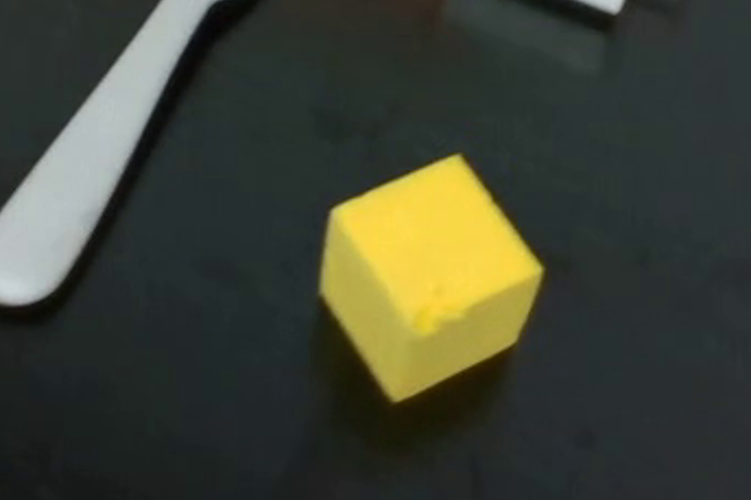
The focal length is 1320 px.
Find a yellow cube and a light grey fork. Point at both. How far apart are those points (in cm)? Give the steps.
Yellow cube: at (433, 278), depth ≈ 28.6 cm
Light grey fork: at (29, 250), depth ≈ 31.4 cm
Offset in the image plane ≈ 9.4 cm
Depth offset = 31.4 - 28.6 = 2.8 cm
Distance = sqrt(offset in the image plane^2 + depth offset^2) = sqrt(9.4^2 + 2.8^2) = 9.8 cm
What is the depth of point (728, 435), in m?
0.307
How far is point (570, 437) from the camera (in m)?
0.304
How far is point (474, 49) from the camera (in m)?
0.375
